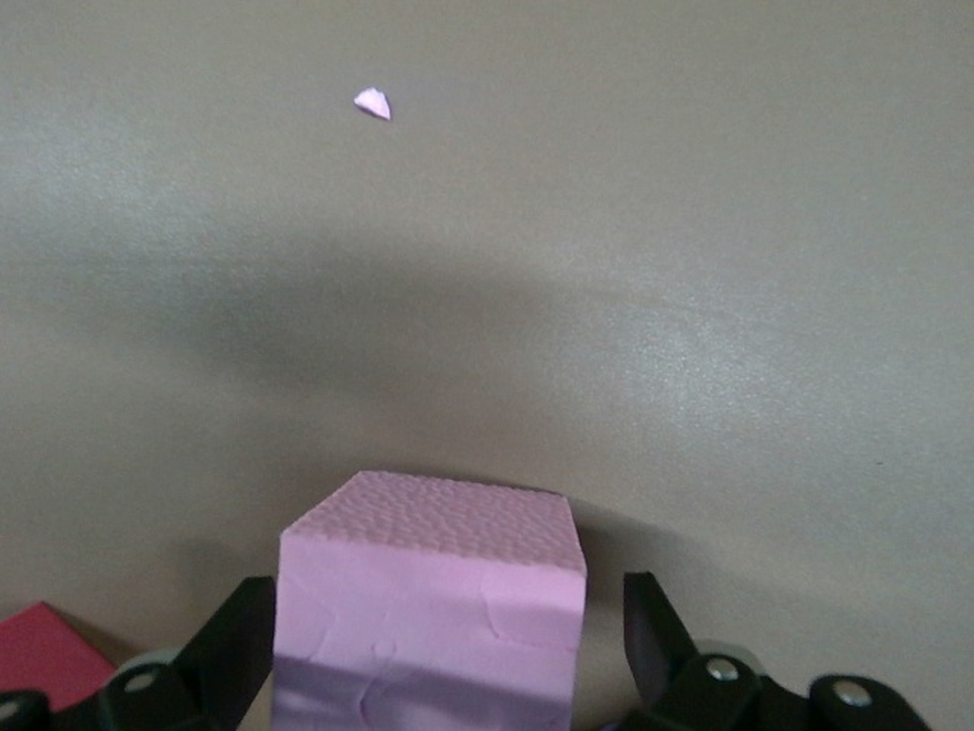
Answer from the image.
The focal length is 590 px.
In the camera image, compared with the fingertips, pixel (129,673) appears lower.
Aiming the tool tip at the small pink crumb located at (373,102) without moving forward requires 1 in to the left and 5 in up.
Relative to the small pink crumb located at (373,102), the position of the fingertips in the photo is lower.
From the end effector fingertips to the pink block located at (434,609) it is 2 in.
